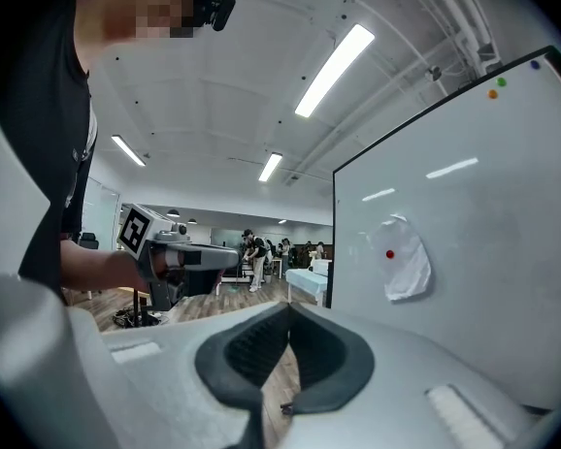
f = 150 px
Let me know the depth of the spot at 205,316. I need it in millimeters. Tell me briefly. From the viewpoint of this photo, the spot at 205,316 is 2051 mm away.
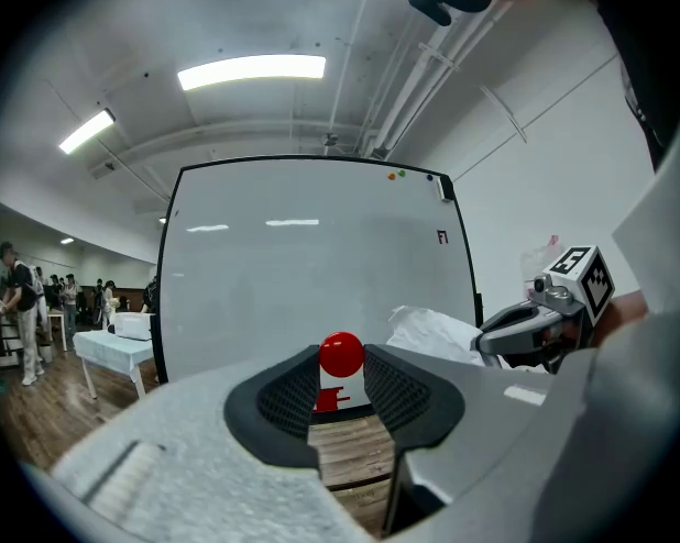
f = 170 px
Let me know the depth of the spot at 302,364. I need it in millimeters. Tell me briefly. From the viewpoint of this photo, the spot at 302,364 is 79 mm away.
